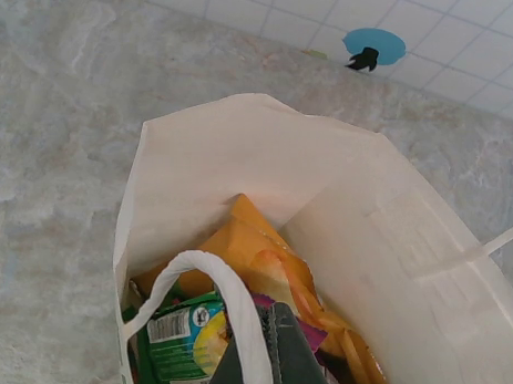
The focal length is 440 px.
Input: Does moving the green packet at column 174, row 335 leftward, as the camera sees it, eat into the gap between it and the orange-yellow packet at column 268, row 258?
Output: no
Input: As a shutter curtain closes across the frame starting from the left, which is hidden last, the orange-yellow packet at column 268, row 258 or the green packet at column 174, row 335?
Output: the orange-yellow packet
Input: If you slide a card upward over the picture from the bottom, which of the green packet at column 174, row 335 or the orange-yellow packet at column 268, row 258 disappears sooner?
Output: the green packet
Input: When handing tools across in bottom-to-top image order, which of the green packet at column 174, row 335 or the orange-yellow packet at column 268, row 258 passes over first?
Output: the green packet
